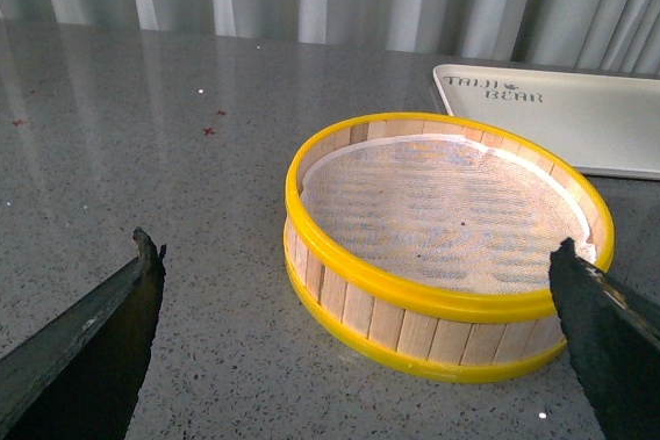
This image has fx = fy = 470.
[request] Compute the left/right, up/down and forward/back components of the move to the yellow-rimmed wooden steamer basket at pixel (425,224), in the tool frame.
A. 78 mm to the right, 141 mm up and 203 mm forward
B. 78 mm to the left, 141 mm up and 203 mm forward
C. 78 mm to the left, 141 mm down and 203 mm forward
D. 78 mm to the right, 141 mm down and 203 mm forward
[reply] D.
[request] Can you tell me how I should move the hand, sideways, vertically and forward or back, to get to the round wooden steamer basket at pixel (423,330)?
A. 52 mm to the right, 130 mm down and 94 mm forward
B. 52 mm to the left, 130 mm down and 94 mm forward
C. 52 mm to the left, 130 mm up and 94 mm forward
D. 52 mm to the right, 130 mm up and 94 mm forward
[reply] A.
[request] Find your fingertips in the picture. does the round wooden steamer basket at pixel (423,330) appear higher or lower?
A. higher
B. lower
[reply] B.
